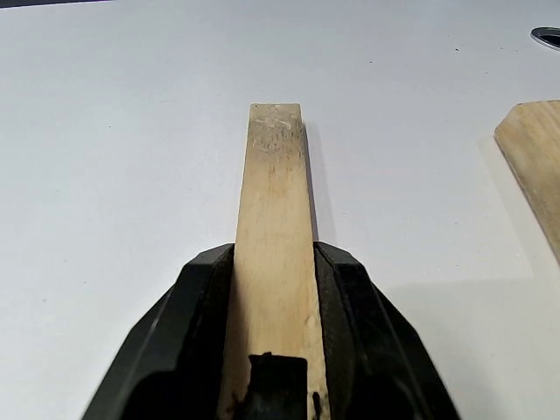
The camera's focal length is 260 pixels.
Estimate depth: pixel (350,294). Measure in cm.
About 6.4 centimetres
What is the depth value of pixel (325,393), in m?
About 0.072 metres
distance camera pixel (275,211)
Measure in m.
About 0.107 metres
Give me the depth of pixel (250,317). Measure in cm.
About 8.1 centimetres
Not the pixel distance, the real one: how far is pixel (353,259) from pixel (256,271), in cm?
About 3.2 centimetres
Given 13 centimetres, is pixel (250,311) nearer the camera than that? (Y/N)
Y
